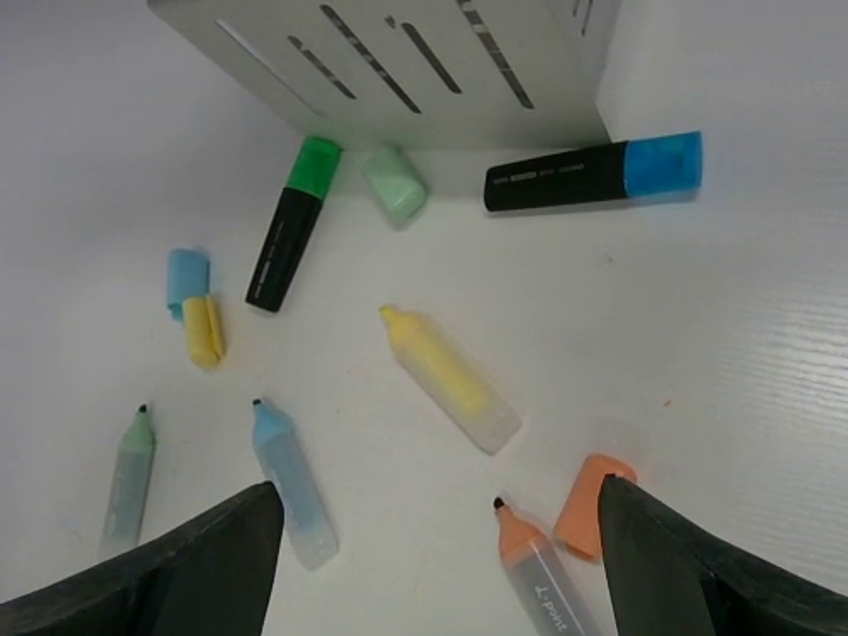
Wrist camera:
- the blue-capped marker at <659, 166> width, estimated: 0.025 metres.
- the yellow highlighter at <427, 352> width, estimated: 0.025 metres.
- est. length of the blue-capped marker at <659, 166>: 0.104 metres.
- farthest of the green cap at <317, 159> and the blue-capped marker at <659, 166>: The green cap.
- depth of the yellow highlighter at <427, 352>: 0.335 metres.
